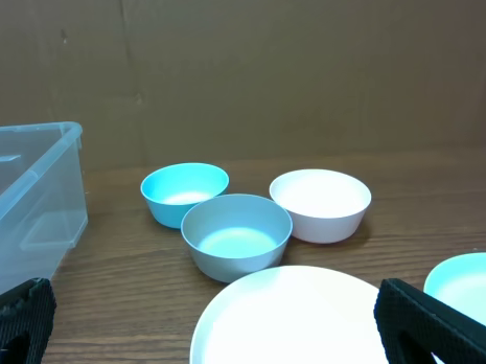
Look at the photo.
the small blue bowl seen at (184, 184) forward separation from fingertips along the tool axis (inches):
15.4
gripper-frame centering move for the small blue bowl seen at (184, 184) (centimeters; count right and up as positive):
-4.2, -15.7
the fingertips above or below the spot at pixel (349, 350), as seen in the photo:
above
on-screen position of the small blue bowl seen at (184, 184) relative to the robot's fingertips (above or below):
above
